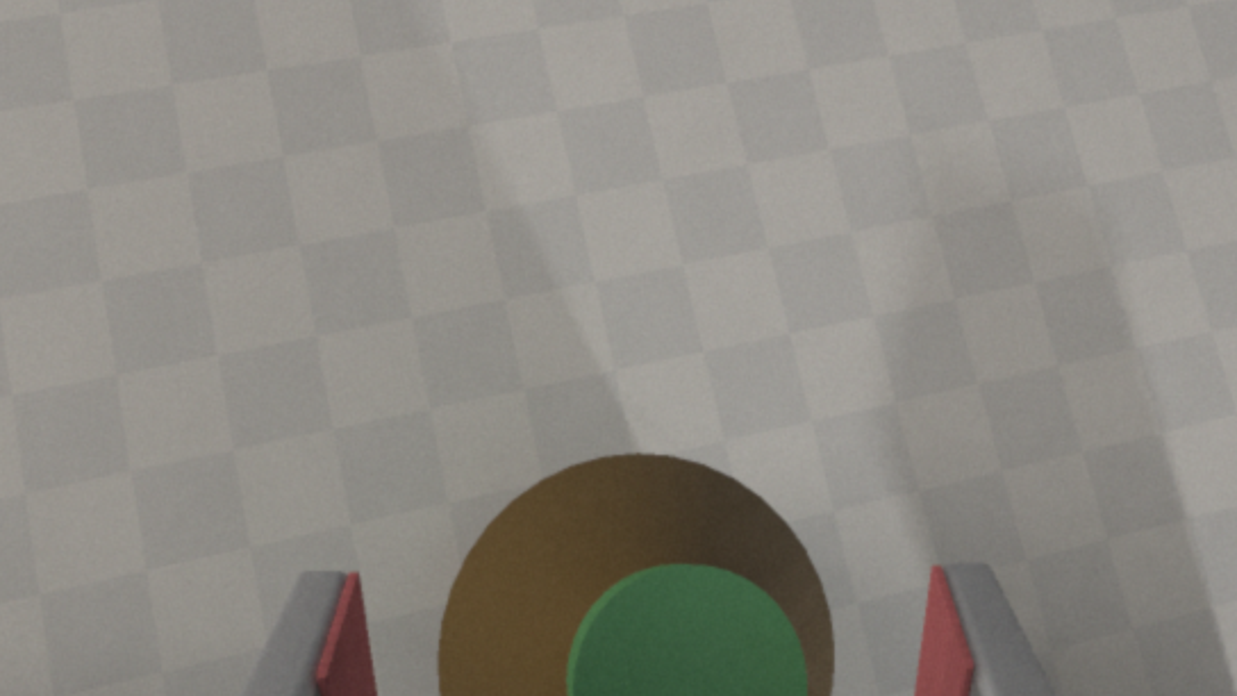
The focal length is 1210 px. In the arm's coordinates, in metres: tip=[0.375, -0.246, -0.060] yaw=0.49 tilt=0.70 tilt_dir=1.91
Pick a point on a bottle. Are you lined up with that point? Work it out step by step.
Bottle: at (646, 624)
Where the gripper would land if lowered straight down: (627, 633)
Gap right in the image ≈ 0.002 m
Gap up in the image ≈ 0.001 m
Image right, in the arm's axes = (cos(yaw), sin(yaw)) = (cos(0.49), sin(0.49)) = (0.882, 0.471)
Image up, in the arm's axes = (-sin(yaw), cos(yaw)) = (-0.471, 0.882)
Move = gap right × image right + gap up × image up = 0.002 × (0.882, 0.471) + 0.001 × (-0.471, 0.882) = (0.001, 0.002) m
Goal = tip + move = (0.375, -0.246) + (0.001, 0.002) = (0.376, -0.244) m
Distance to move = √(0.001² + 0.002²) = 0.002 m
Lined up (within 0.02 m)? 0.002 < 0.02, so yes
